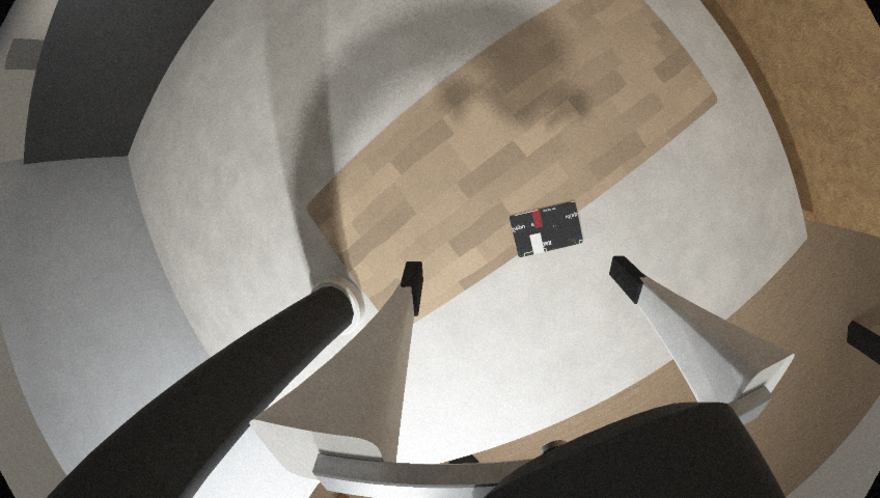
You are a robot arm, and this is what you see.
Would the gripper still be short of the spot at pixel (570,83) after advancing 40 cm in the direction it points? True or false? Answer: False.
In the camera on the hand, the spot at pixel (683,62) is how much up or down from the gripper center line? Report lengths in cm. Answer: Up 19.0 cm.
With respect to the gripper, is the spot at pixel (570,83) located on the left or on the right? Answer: Right.
